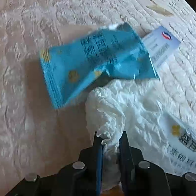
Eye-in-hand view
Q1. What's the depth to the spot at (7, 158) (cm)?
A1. Approximately 11.7 cm.

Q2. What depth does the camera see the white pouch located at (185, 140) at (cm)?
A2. Approximately 13.1 cm.

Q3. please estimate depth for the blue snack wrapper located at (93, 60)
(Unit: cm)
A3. Approximately 14.8 cm.

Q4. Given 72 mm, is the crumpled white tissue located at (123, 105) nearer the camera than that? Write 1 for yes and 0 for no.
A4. 0

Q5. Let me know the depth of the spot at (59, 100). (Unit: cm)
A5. Approximately 13.0 cm.

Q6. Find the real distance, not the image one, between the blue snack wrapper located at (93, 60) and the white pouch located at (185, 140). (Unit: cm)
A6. Approximately 12.3 cm.

